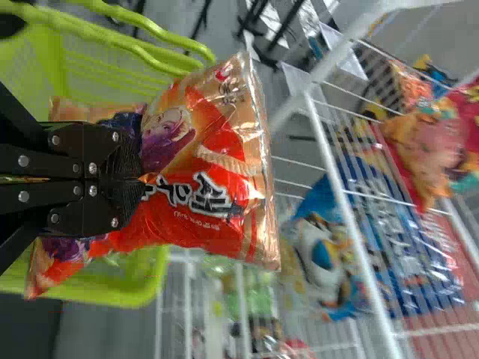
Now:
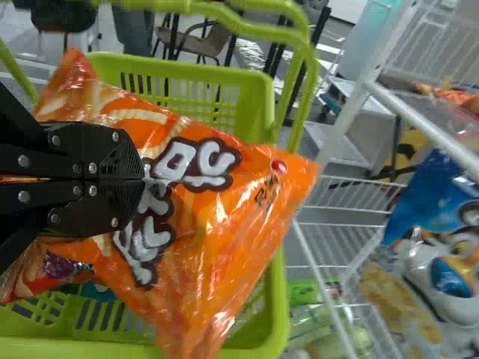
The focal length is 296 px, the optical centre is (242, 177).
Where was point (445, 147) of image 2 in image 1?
[329, 175]
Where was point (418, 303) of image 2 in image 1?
[298, 267]
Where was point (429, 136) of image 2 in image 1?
[324, 161]
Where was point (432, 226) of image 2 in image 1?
[325, 215]
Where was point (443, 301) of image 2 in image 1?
[314, 270]
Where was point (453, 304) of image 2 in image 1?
[319, 273]
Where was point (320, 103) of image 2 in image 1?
[307, 47]
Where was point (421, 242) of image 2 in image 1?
[314, 225]
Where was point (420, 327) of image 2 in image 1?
[295, 283]
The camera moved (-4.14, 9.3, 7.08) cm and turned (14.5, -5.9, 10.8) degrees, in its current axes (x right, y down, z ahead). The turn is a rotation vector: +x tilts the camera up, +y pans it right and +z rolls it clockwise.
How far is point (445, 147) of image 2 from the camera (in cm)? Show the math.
In image 1: (329, 175)
Lens distortion: small
Without the rotation = (329, 175) rotated by (-14.5, 5.9, -10.8) degrees = (371, 232)
Shift in y = 232 - 147 = 85 px
Pixels from centre = 232 - 177 = 55 px
Depth = (focal length * move down - pixels from centre * move ahead) / shift = (296 * 9.3 - 55 * 7.08) / 85 = (2752.8 - 389.4) / 85 = 2363.4 / 85 = 27.8 cm
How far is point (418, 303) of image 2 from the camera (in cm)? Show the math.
In image 1: (298, 267)
Lens distortion: small
Without the rotation = (298, 267) rotated by (-14.5, 5.9, -10.8) degrees = (365, 344)
Shift in x = 365 - 418 = -53 px
Pixels from centre = 365 - 242 = 123 px
Depth = (focal length * move right - pixels from centre * move ahead) / shift = (296 * (-4.14) - 123 * 7.08) / (-53) = (-1225.44 - 870.84) / (-53) = -2096.28 / (-53) = 39.6 cm
